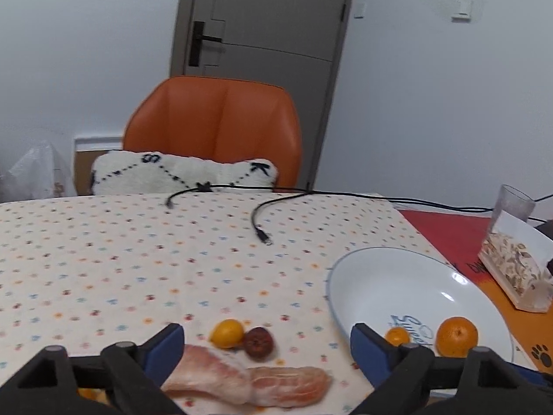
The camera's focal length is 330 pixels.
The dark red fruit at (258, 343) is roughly 2.5 centimeters across.
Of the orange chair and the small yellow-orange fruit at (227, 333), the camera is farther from the orange chair.
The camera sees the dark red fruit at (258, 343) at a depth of 24.9 centimeters.
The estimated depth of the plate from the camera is 34.9 centimeters.
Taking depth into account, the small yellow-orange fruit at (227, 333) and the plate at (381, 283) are 18.9 centimeters apart.
